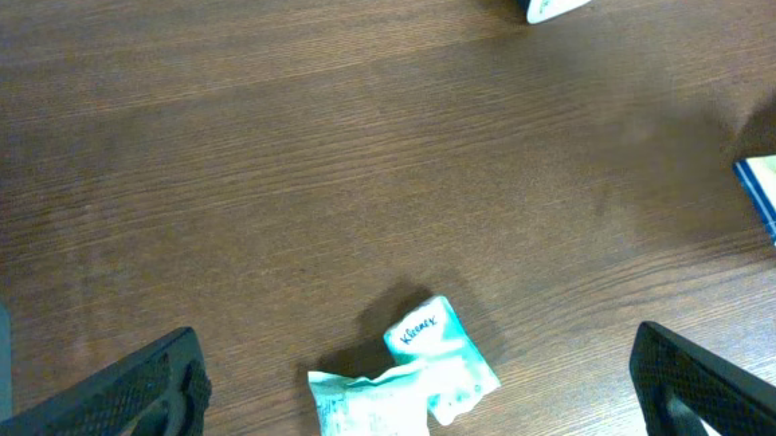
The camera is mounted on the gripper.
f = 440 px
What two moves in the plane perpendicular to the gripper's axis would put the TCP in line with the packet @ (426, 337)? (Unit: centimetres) Move the gripper 0.4 centimetres to the right and 15.1 centimetres down.
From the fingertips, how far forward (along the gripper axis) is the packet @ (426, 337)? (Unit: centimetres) 16.0 centimetres in the pointing direction.
